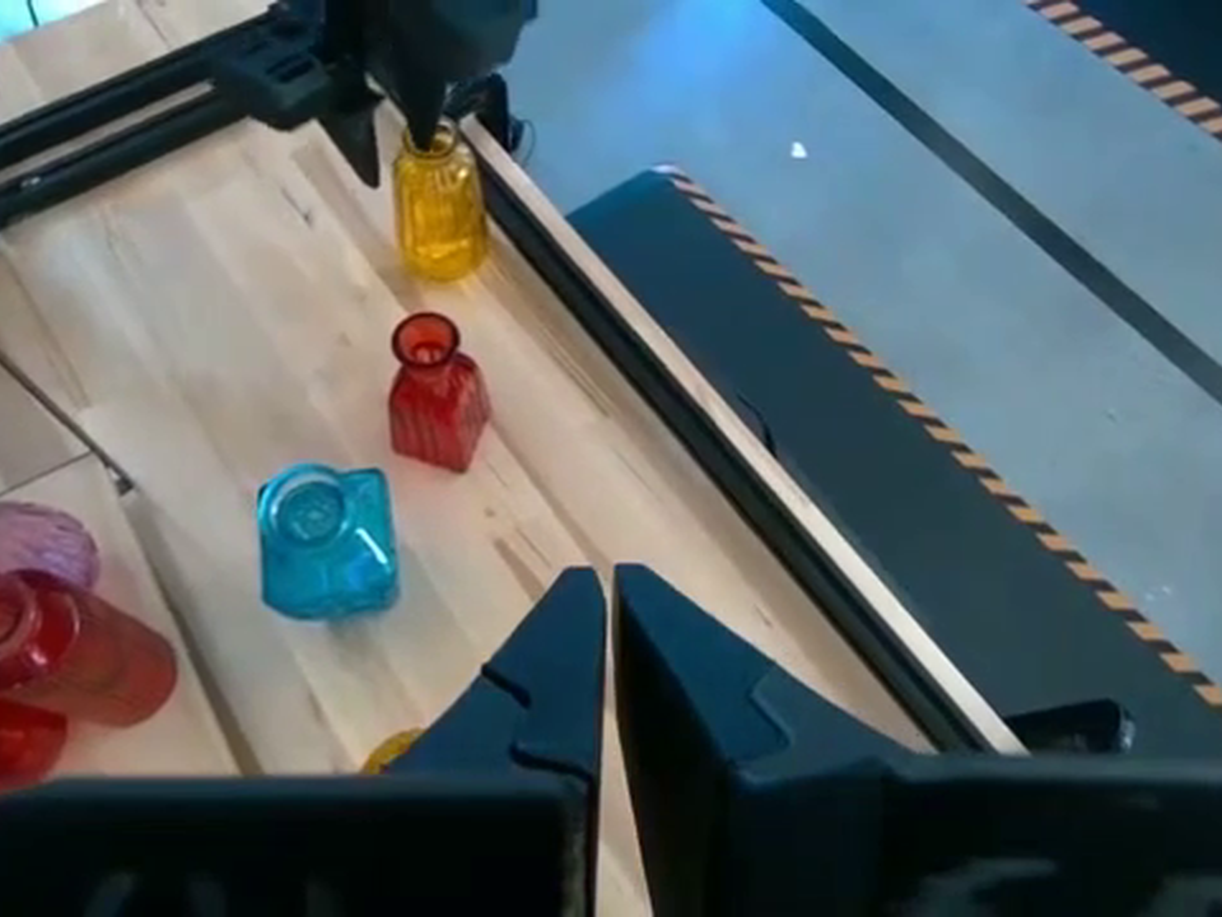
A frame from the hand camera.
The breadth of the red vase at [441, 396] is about 6 centimetres.
